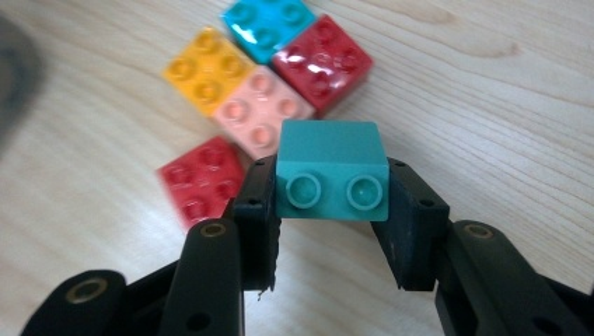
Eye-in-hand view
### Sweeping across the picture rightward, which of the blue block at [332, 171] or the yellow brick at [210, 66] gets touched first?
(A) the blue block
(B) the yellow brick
B

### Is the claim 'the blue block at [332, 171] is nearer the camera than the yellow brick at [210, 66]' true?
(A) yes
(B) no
A

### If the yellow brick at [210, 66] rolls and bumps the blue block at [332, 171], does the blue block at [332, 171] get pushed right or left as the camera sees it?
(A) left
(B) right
B

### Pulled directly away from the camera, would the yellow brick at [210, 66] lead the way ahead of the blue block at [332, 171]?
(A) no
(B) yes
B

